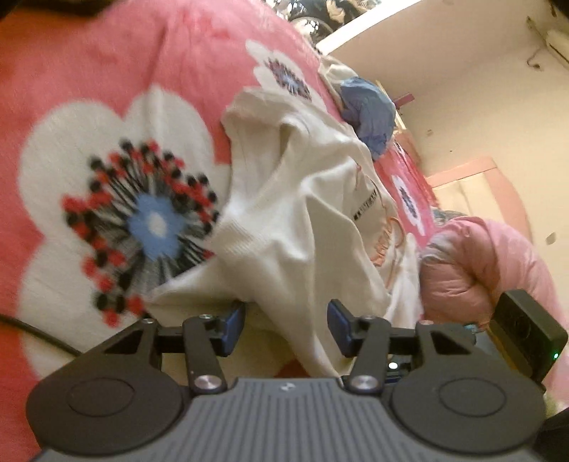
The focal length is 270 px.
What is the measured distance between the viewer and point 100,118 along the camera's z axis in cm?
16.1

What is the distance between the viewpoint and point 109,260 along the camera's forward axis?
147 millimetres

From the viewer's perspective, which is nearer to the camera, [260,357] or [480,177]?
[260,357]

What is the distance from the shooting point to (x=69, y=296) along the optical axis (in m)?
0.119

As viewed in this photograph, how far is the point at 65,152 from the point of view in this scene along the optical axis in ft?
0.439

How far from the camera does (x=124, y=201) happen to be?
0.166m

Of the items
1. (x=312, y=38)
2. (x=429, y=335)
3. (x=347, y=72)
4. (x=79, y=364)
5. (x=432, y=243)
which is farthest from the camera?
(x=312, y=38)

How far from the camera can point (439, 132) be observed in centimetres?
164.7

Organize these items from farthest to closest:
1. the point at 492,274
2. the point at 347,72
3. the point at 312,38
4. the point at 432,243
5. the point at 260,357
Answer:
1. the point at 312,38
2. the point at 347,72
3. the point at 432,243
4. the point at 492,274
5. the point at 260,357

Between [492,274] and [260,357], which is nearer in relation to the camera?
[260,357]

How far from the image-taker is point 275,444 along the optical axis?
42 mm

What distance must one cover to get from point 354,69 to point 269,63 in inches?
63.71

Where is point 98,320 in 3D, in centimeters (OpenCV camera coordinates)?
(-11.2, 4.4, 12.9)

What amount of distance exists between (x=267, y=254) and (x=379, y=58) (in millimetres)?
2083

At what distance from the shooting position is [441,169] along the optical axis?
1.565 m

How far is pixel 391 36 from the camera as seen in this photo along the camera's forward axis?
136.8 centimetres

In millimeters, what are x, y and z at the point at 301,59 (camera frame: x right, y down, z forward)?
(44, -519, 608)

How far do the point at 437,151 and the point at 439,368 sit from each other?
2.013m

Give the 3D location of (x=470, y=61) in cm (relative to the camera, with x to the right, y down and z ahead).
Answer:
(151.5, -153.0, 140.0)

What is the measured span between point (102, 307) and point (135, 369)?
0.334 feet

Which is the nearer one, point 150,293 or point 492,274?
point 150,293

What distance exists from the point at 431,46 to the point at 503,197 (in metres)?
1.249

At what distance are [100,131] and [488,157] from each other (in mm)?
1958
